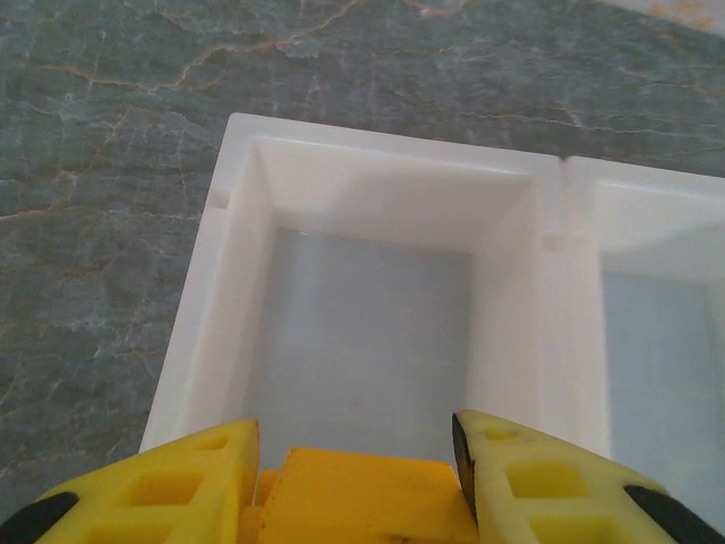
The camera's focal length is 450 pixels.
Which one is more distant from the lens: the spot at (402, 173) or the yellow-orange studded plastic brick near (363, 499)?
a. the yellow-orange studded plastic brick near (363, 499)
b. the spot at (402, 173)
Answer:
b
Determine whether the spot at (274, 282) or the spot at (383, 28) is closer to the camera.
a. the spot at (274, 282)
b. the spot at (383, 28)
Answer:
a
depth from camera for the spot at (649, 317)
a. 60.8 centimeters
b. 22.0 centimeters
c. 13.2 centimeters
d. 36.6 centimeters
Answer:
b
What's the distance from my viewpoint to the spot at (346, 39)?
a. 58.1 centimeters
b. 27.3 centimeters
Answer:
b
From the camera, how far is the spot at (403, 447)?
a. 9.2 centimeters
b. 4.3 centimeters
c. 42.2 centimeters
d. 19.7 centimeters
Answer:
d
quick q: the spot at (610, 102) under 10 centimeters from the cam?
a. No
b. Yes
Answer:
a
